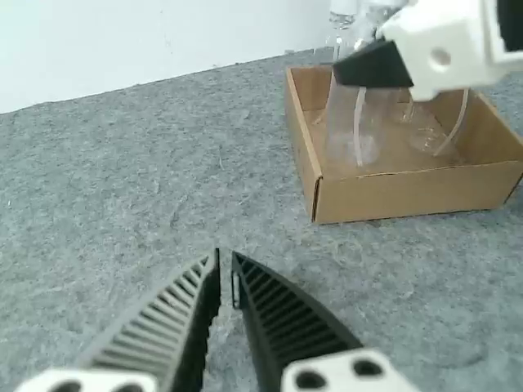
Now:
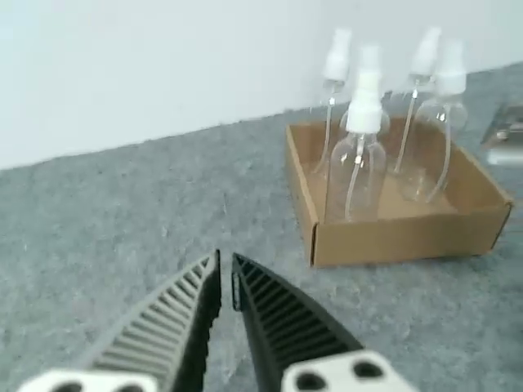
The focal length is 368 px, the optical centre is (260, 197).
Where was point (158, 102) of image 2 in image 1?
[144, 42]
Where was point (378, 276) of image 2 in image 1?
[382, 232]
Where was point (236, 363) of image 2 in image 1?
[233, 323]
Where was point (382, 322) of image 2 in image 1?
[385, 281]
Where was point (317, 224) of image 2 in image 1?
[320, 179]
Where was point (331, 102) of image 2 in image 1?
[338, 41]
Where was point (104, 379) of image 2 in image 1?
on the gripper
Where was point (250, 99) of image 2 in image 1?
[246, 38]
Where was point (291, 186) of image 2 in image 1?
[291, 136]
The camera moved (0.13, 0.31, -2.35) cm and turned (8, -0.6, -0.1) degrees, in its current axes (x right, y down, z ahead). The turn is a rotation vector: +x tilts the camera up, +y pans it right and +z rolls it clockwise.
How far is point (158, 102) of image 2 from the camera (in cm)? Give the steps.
In image 1: (144, 42)
Lens distortion: small
With the camera's turn undone = (144, 42) rotated by (-8, 0.6, 0.1) degrees = (154, 100)
Disparity in x = 154 - 158 = -4 px, too small to triangulate
Estimated depth ~ 54.4 cm
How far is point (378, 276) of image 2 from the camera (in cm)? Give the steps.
In image 1: (382, 232)
Lens distortion: small
With the camera's turn undone = (382, 232) rotated by (-8, 0.6, 0.1) degrees = (389, 285)
Disparity in x = 389 - 378 = 11 px
Pixels from centre = 389 - 260 = 129 px
Depth = (focal length * move right - pixels from centre * move ahead) / disparity = (368 * 0.13 - 129 * (-2.35)) / 11 = (47.84 - (-303.15)) / 11 = 350.99 / 11 = 31.9 cm
